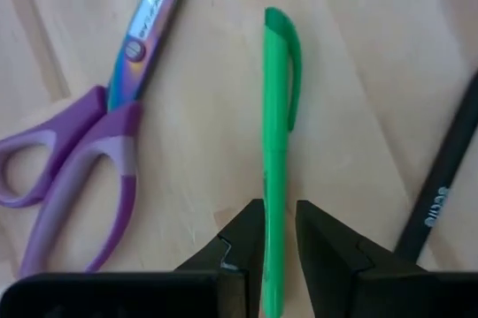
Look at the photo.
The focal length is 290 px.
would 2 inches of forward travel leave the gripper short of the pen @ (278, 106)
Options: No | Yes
No
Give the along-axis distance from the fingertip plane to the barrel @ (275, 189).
0.8 inches.
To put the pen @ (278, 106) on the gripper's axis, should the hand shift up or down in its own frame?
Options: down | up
up
